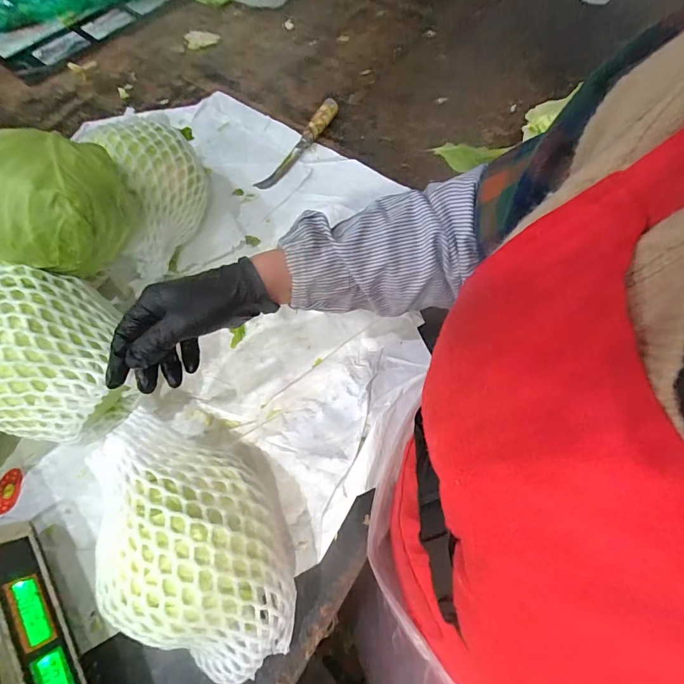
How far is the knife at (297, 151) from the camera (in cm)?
64.1
